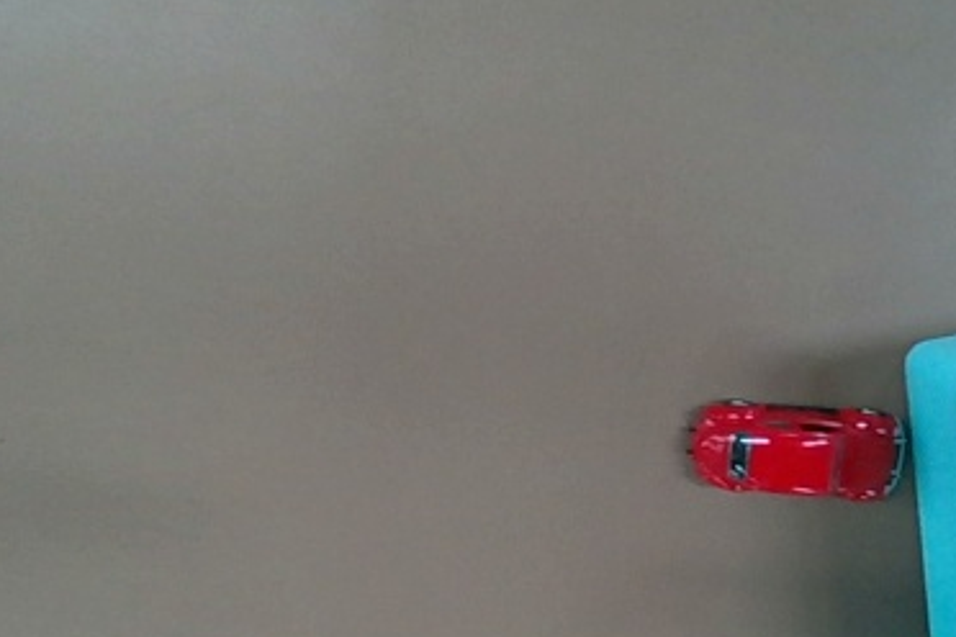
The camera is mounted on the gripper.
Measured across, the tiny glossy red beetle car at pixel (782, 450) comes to 45 mm.
